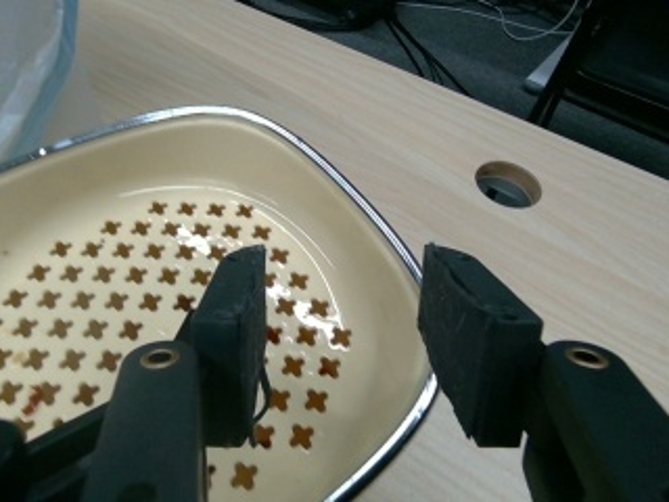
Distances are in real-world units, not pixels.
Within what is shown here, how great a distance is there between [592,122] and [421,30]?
685 millimetres

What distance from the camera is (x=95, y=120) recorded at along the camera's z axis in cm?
31.9

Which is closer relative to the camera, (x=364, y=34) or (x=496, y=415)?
(x=496, y=415)

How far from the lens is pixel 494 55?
5.453 ft

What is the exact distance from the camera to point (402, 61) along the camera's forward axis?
1.566 meters

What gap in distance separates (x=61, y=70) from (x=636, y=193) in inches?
15.71

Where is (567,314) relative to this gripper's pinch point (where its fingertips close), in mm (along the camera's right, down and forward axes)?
(140, 30, 172)

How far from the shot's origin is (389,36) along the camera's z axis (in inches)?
65.30

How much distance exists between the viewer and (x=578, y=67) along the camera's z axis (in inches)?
35.32

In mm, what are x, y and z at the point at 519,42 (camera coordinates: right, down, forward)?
(684, -774, 1730)

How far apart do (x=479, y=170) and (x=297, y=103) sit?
6.25 inches

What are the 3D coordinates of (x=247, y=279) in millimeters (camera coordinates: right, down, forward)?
(-17, 5, 85)

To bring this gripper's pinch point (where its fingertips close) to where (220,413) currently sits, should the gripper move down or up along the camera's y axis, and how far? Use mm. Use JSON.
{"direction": "down", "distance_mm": 18}

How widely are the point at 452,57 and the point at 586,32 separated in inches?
29.93

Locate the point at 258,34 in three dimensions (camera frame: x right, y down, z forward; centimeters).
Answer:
(-7.7, -21.6, 44.7)

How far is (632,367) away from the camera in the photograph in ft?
0.881

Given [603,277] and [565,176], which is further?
[565,176]

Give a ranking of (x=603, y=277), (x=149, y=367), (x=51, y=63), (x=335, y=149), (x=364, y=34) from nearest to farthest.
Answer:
1. (x=149, y=367)
2. (x=51, y=63)
3. (x=603, y=277)
4. (x=335, y=149)
5. (x=364, y=34)

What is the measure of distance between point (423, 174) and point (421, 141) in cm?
3.9

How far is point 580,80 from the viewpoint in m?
0.904

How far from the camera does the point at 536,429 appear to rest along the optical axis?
0.074m

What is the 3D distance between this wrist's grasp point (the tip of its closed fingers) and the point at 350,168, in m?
0.241

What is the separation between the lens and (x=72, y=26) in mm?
231

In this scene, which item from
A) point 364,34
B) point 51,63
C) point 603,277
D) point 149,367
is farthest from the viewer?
point 364,34

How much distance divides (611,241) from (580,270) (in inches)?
1.60

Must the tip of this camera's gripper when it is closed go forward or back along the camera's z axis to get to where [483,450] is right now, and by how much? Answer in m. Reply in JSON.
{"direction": "forward", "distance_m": 0.118}
